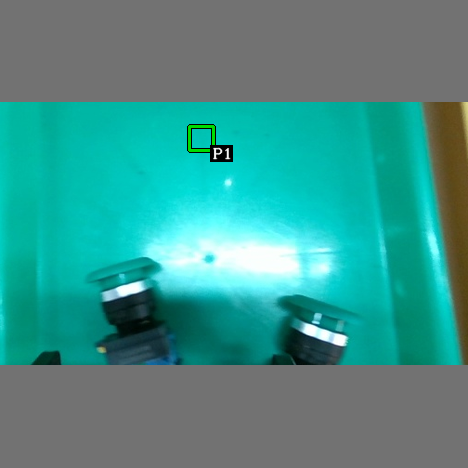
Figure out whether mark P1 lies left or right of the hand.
right

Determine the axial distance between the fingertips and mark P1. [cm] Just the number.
7.9

